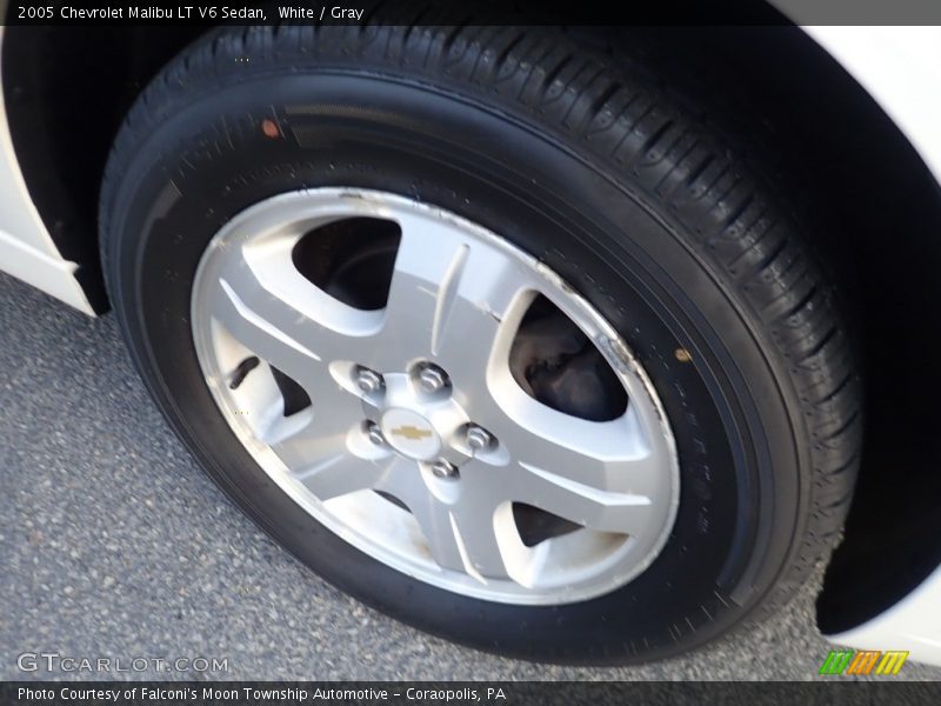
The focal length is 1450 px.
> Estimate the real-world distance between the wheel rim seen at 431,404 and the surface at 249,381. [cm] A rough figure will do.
21 centimetres
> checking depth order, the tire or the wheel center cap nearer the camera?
The tire
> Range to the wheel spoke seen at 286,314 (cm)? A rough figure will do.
116 centimetres
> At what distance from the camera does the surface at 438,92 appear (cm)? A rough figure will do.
98 centimetres
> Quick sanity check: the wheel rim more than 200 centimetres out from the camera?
No
